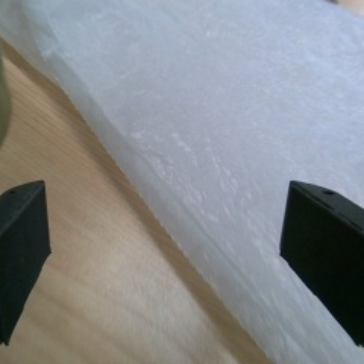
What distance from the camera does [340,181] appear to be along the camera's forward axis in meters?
0.180

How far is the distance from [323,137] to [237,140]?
49mm

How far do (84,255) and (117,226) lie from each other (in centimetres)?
2.0

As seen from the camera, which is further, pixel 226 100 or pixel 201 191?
pixel 226 100

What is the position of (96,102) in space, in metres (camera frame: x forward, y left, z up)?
(0.186, 0.050, 0.046)

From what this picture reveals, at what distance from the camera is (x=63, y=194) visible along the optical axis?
5.99 inches

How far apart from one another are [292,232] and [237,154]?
3.35 inches

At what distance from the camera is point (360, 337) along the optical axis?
7.6cm

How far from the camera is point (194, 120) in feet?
0.619

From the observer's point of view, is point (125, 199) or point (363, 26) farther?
point (363, 26)

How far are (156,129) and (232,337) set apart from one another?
0.352 ft

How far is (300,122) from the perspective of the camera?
0.652ft

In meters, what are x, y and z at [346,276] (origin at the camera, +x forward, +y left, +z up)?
(0.080, -0.037, -0.021)

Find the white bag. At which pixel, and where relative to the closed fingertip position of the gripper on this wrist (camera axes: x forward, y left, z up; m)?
[238,129], offset (0.077, -0.038, 0.035)

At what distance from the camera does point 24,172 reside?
156mm

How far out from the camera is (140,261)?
14.1 centimetres

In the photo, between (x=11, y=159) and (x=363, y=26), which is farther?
(x=363, y=26)

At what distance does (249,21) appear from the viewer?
249 mm
